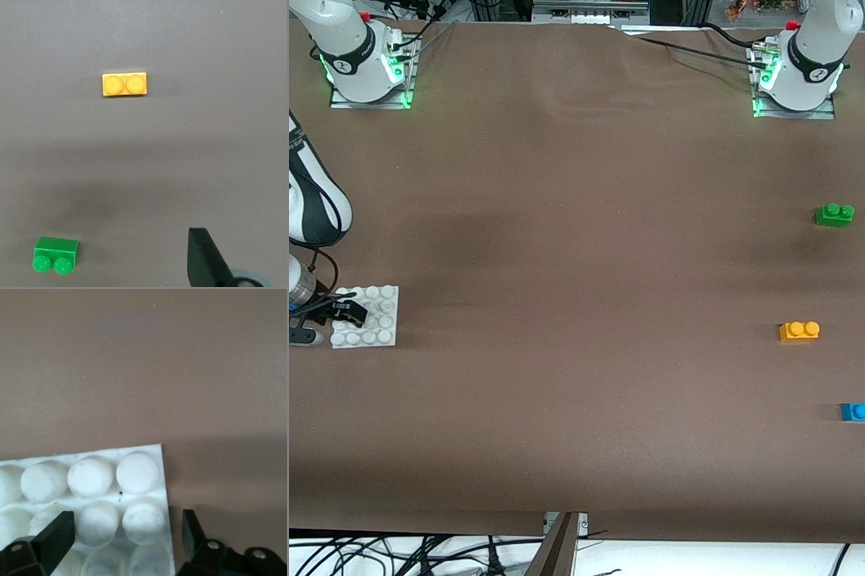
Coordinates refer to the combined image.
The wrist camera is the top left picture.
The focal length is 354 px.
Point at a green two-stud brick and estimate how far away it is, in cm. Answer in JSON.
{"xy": [56, 254], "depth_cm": 52.6}
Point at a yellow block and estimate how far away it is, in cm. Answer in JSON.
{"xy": [124, 84], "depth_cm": 50.4}
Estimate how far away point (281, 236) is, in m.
0.556
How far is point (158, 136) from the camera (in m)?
0.545
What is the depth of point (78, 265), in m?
0.569
